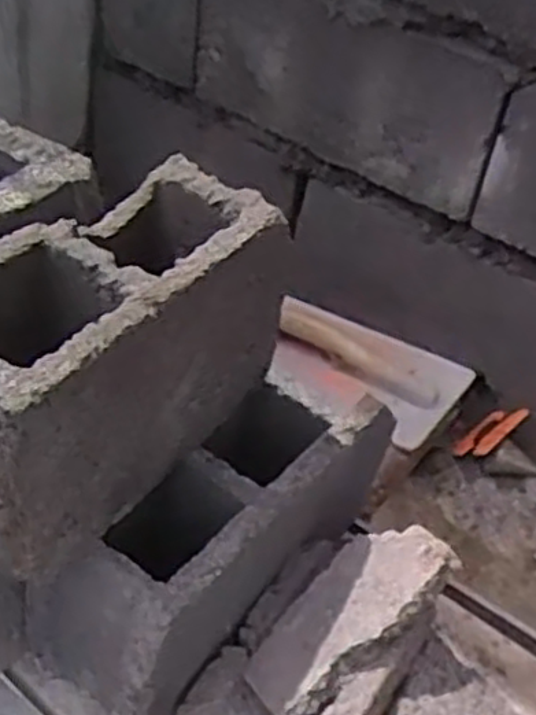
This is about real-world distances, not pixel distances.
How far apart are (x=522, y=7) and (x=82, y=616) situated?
70.6 cm

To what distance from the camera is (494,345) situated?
1131 mm

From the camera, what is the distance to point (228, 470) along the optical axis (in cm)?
71.6

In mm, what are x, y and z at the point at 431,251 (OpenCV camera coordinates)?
(196, -128, 1129)

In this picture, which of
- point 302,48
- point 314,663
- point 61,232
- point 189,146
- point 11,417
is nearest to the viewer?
point 11,417

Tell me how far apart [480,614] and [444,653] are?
12.1 centimetres

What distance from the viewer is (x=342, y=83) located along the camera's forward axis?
1109 mm

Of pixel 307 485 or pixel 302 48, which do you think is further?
pixel 302 48

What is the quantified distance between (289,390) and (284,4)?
0.568 meters

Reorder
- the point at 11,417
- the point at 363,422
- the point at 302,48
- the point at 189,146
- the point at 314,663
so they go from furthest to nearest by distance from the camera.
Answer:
1. the point at 189,146
2. the point at 302,48
3. the point at 363,422
4. the point at 314,663
5. the point at 11,417

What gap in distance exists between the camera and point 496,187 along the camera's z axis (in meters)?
1.043

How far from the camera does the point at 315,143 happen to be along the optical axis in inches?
46.41

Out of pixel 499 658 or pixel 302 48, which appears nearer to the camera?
pixel 499 658

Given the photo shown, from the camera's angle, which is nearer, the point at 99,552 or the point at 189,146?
the point at 99,552

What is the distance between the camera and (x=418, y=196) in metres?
1.108

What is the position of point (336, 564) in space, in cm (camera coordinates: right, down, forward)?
(5.6, 17.1, 76.5)

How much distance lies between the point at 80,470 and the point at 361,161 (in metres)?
0.685

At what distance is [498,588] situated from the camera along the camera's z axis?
107.1 centimetres

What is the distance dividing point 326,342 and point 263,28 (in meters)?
0.402

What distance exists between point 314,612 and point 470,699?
0.147 meters

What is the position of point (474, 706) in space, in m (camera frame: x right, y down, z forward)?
(0.166, 0.281, 0.759)

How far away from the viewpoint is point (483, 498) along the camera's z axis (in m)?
1.125

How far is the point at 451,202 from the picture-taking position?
1.086 m
